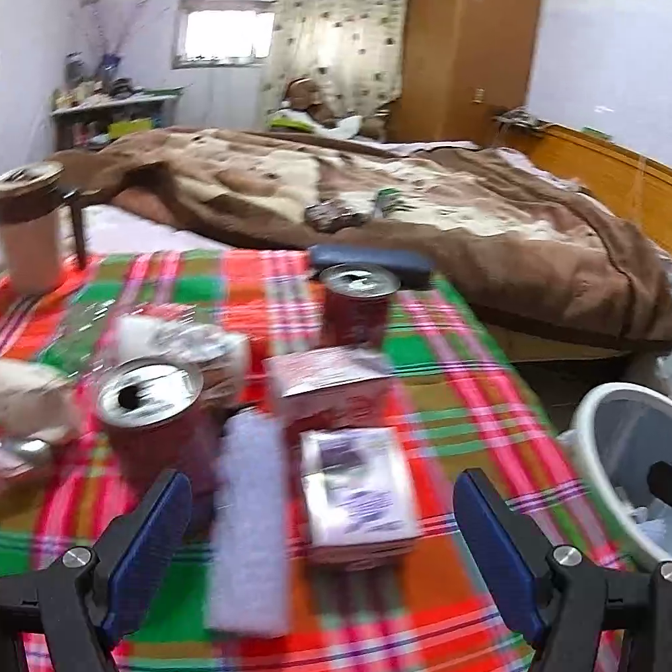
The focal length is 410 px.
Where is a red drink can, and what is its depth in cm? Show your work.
Pixel: (361, 293)
Edge pixels: (324, 304), (390, 306)
Apparent span = √((390 − 324)² + (306 − 304)²) = 66 px
Actual span ≈ 4.3 cm
Distance from the camera = focal length × actual span / apparent span = 410 × 4.3 / 66 = 26.7 cm
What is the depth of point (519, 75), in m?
1.666
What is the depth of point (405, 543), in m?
0.175
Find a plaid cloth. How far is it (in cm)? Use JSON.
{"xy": [404, 663], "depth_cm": 15.1}
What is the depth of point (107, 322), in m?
0.250
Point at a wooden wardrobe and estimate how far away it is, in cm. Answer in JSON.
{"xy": [441, 99], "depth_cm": 175.9}
